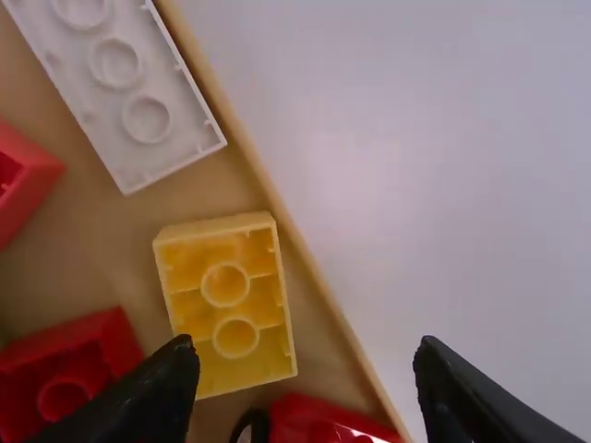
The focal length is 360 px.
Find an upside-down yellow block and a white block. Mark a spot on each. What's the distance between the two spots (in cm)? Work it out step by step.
Upside-down yellow block: at (228, 300), depth ≈ 10.3 cm
White block: at (119, 93), depth ≈ 9.6 cm
Gap in the image plane ≈ 6.4 cm
Depth gap = 10.3 − 9.6 = 0.7 cm
Distance = √(gap in the image plane² + depth gap²) = √(6.4² + 0.7²) = 6.4 cm
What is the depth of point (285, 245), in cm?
12.0
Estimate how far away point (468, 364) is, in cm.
7.4
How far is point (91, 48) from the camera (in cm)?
9.3
